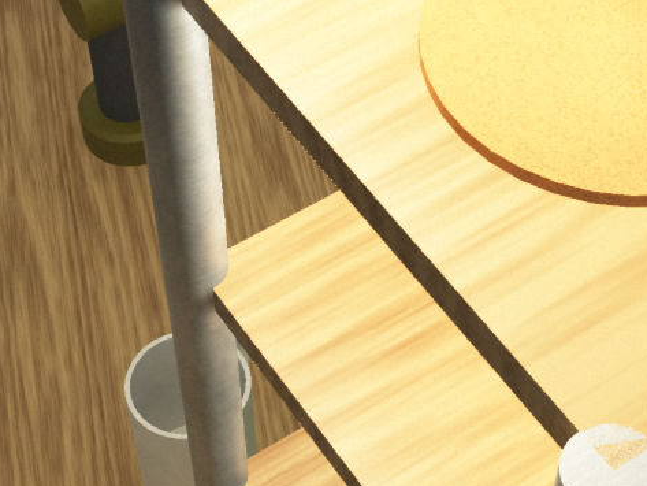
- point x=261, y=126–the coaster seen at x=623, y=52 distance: 34.4 in
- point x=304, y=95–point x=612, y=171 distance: 2.7 in
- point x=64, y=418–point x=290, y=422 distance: 5.9 in
